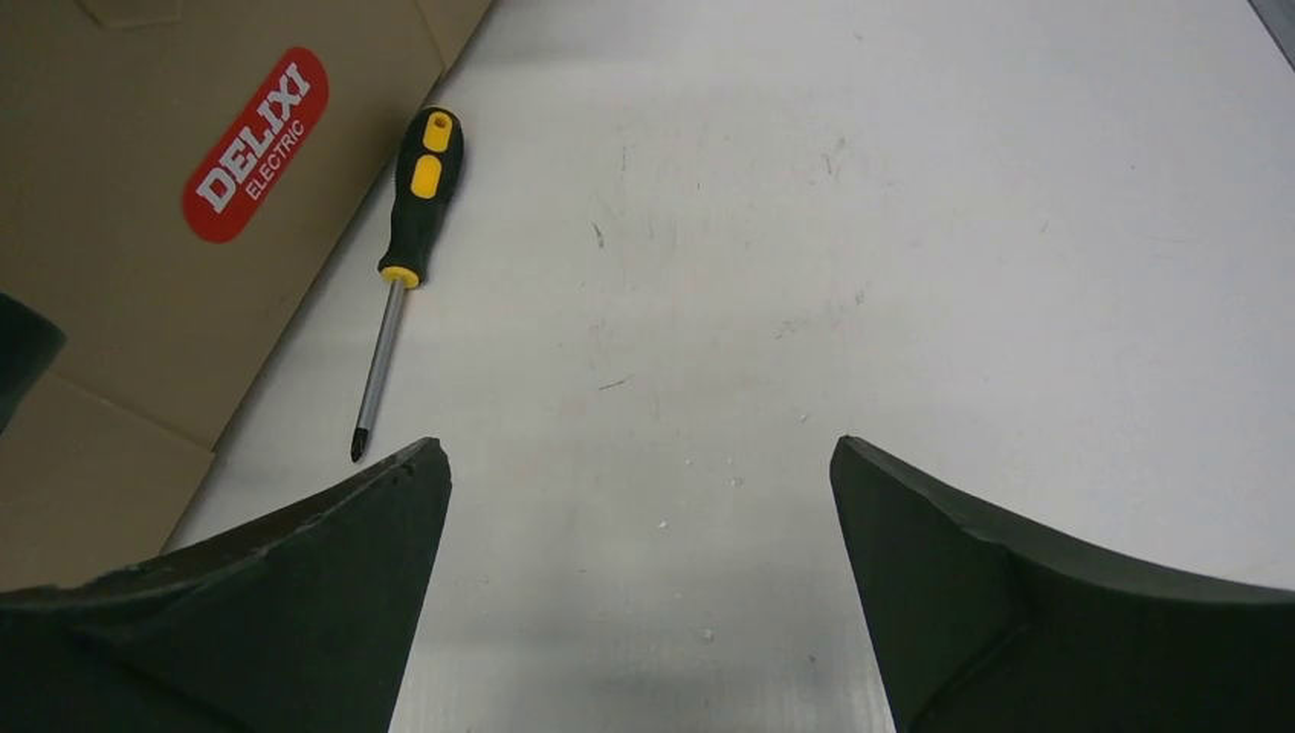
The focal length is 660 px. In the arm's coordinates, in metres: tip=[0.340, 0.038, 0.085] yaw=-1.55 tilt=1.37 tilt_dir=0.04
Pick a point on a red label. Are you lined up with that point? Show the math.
Red label: at (257, 142)
Going straight down, the gripper lands at: (672, 533)
Gap right in the picture ≈ -0.131 m
Gap up in the picture ≈ 0.116 m
Picture right, in the arm's axes = (cos(yaw), sin(yaw)) = (cos(-1.55), sin(-1.55)) = (0.021, -1.000)
Picture up, in the arm's axes = (-sin(yaw), cos(yaw)) = (1.000, 0.021)
Move = gap right × picture right + gap up × picture up = -0.131 × (0.021, -1.000) + 0.116 × (1.000, 0.021) = (0.113, 0.133) m
New position = tip + move = (0.340, 0.038) + (0.113, 0.133) = (0.453, 0.171) m
Distance to move = √(0.113² + 0.133²) = 0.175 m
Lined up (within 0.02 m)? 0.175 ≥ 0.02, so no
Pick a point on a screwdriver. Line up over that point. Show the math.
Screwdriver: at (400, 252)
Going straight down, the gripper lands at: (672, 533)
Gap right in the picture ≈ -0.104 m
Gap up in the picture ≈ 0.109 m
Picture right, in the arm's axes = (cos(yaw), sin(yaw)) = (cos(-1.55), sin(-1.55)) = (0.021, -1.000)
Picture up, in the arm's axes = (-sin(yaw), cos(yaw)) = (1.000, 0.021)
Move = gap right × picture right + gap up × picture up = -0.104 × (0.021, -1.000) + 0.109 × (1.000, 0.021) = (0.107, 0.106) m
New position = tip + move = (0.340, 0.038) + (0.107, 0.106) = (0.447, 0.144) m
Distance to move = √(0.107² + 0.106²) = 0.151 m
Lined up to begin with (within 0.02 m)? 0.151 ≥ 0.02, so no
